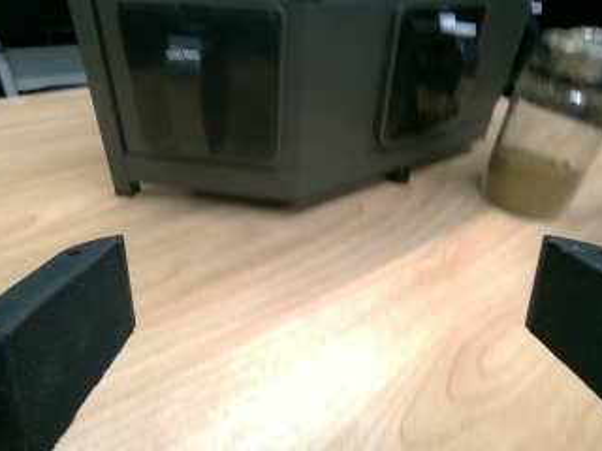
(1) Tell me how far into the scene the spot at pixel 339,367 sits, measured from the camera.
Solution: around 16.8 cm
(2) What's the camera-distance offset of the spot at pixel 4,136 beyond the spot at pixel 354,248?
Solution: around 10.7 cm
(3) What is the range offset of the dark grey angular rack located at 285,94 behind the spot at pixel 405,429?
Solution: around 7.1 cm
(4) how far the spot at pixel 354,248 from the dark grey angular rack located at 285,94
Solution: around 9.6 cm
